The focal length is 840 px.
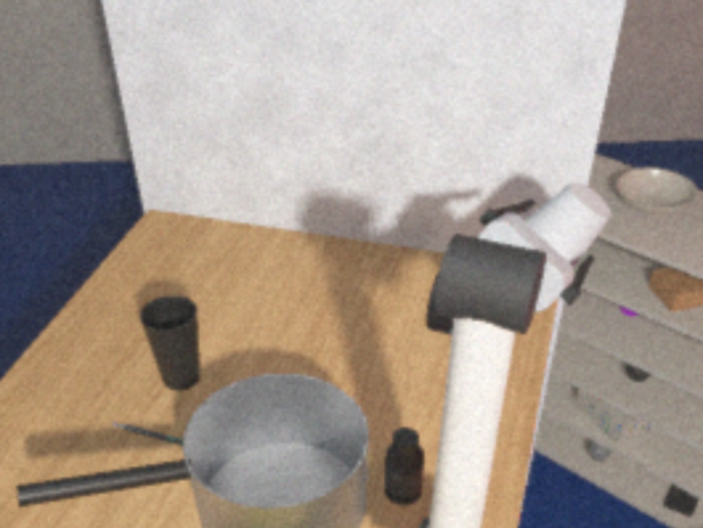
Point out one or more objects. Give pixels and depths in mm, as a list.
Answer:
- bottle [404,468]: 915 mm
- cup [173,343]: 1060 mm

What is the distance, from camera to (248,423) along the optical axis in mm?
996

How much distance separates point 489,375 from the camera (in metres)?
0.614

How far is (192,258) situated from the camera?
1.375m

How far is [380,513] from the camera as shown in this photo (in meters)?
0.942

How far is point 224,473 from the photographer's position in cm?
98.9

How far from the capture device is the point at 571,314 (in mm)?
1959

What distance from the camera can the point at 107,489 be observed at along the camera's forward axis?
82.2cm
